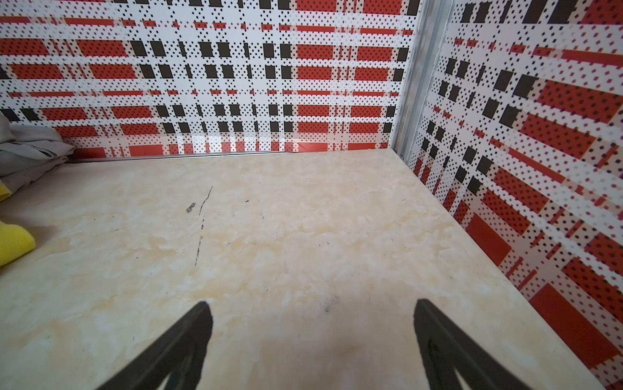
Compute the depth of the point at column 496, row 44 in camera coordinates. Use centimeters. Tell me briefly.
The estimated depth of the point at column 496, row 44 from the camera is 29.2cm.
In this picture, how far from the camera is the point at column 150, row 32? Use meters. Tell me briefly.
The distance between the lens and the point at column 150, row 32 is 0.362m.
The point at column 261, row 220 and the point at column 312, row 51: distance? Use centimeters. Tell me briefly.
From the point at column 261, row 220 to the point at column 312, row 51 it is 30.8cm.
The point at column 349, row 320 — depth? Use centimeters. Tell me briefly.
From where the picture was taken, the point at column 349, row 320 is about 20.3cm away.
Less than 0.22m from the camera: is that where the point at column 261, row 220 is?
no
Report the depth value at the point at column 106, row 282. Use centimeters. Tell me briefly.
Relative to the camera, the point at column 106, row 282 sits at a depth of 22.4cm.
